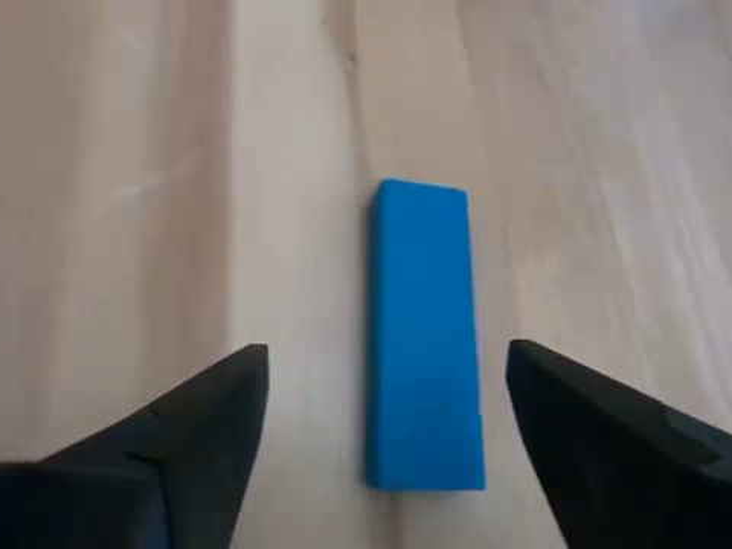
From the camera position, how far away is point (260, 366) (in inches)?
3.76

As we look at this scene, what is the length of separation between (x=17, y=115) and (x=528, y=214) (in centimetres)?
17.1

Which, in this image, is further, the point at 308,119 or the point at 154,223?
the point at 308,119

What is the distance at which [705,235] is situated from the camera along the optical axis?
0.20m

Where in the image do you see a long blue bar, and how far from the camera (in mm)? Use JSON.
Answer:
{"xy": [426, 336], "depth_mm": 146}

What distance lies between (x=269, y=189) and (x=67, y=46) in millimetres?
83

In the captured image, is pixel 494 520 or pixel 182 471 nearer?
pixel 182 471

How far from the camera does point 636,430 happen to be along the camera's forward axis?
6.9 cm

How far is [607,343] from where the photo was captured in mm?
171

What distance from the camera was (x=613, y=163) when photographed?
0.20m

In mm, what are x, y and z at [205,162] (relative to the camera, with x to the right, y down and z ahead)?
(-52, -36, 158)

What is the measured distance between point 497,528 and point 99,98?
178 millimetres

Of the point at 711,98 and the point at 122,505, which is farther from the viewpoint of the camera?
the point at 711,98

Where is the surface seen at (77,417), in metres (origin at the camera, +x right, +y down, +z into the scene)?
(-0.074, 0.037, 0.124)

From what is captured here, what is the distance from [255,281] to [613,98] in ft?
0.56

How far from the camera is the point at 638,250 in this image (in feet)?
0.62

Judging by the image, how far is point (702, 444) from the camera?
0.213 ft

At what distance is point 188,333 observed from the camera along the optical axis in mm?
138
